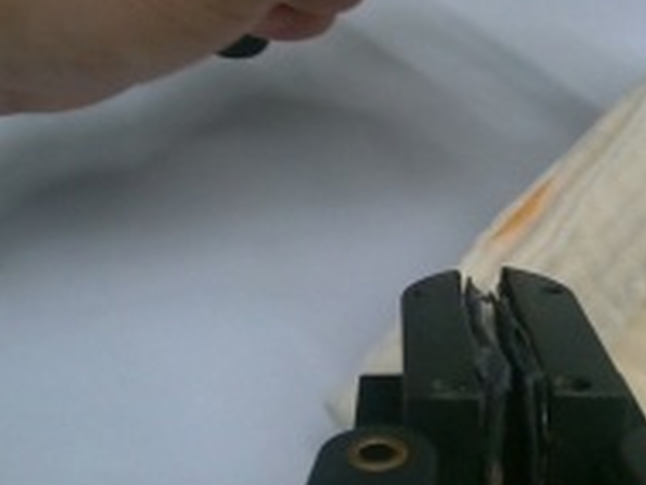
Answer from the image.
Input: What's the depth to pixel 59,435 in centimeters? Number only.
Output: 17.0
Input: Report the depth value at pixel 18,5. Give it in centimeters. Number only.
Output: 14.5
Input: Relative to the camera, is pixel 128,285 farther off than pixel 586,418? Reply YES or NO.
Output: YES
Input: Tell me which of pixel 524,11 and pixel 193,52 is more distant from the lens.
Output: pixel 524,11
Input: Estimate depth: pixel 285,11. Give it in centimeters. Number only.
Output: 17.5
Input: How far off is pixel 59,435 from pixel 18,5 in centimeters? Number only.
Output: 8.9
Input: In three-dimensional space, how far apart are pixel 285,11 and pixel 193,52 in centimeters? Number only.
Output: 3.1
